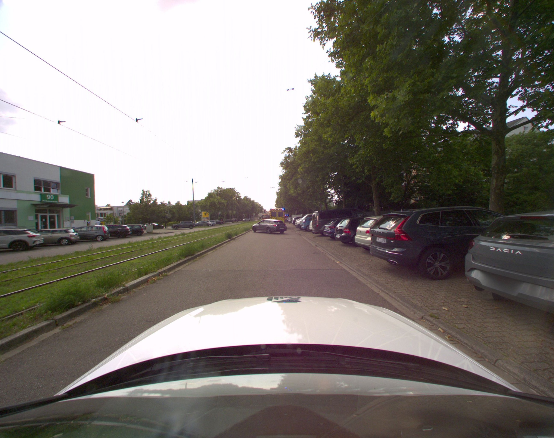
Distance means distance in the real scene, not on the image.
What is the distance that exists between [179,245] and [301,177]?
11.2m

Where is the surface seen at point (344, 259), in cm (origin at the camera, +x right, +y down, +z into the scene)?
(230, 150, 752)

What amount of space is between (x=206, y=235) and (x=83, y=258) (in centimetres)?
966

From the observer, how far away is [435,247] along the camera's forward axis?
4.78m

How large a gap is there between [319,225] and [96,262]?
13.1m

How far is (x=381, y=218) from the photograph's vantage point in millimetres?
6005

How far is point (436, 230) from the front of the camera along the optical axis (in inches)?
189

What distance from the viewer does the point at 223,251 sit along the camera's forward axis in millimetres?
9682

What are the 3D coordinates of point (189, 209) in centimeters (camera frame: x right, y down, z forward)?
(-2745, -258, 6223)

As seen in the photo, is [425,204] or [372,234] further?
[425,204]

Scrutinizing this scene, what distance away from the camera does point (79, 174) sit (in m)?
30.9

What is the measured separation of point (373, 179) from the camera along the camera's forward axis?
19.5 metres

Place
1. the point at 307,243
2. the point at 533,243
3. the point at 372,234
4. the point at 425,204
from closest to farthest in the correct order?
the point at 533,243
the point at 372,234
the point at 307,243
the point at 425,204

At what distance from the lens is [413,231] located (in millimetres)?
4799

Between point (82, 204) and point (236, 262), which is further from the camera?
point (82, 204)

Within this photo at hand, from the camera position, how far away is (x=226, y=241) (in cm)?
1306

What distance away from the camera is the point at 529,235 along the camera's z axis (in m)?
2.69

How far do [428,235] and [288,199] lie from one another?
53459mm

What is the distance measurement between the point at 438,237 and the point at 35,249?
2437 centimetres

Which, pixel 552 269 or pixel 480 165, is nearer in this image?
pixel 552 269

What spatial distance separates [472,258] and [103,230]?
2683cm

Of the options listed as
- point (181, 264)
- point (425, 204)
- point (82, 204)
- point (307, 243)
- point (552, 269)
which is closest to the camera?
point (552, 269)

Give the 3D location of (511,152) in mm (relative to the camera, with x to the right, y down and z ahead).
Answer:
(27011, -7549, 24312)
